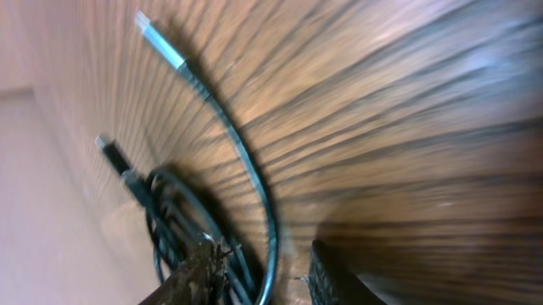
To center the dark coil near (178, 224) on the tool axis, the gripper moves 5.9 centimeters to the left and 4.5 centimeters down.
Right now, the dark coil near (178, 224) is 10.2 centimeters from the gripper tips.
